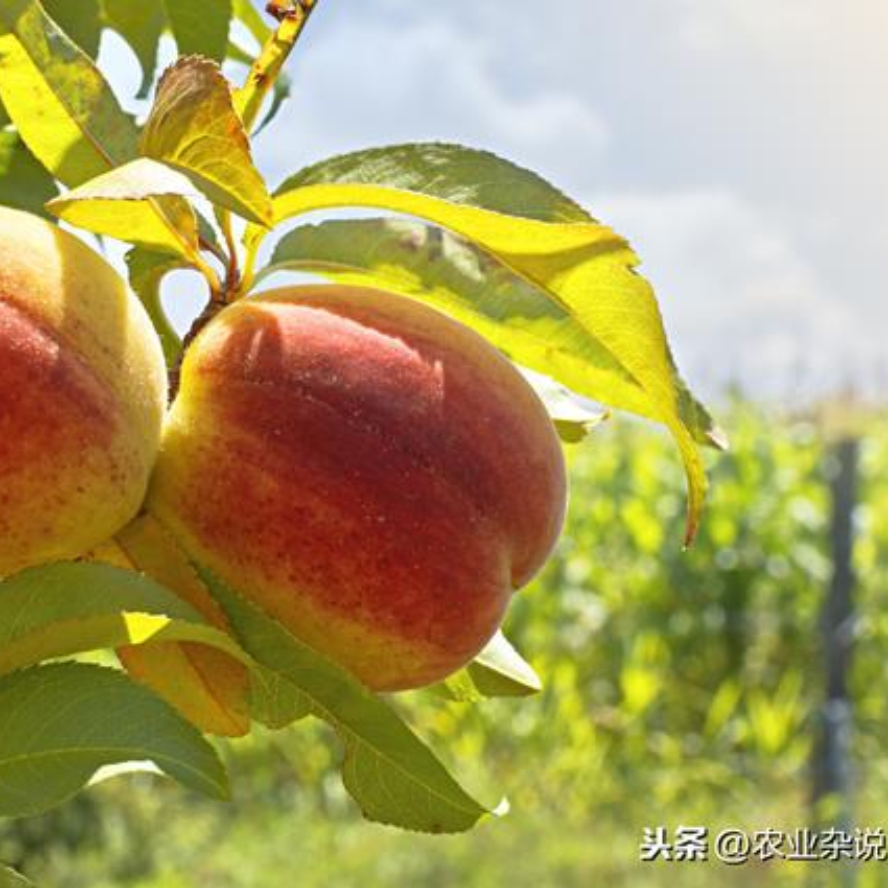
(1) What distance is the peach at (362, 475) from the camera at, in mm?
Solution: about 459 millimeters
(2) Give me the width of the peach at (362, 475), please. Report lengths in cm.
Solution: about 7.3 centimeters
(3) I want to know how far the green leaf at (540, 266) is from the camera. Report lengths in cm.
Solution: about 47.1 centimeters
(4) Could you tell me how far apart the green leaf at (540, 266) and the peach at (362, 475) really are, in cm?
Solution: about 5.2 centimeters
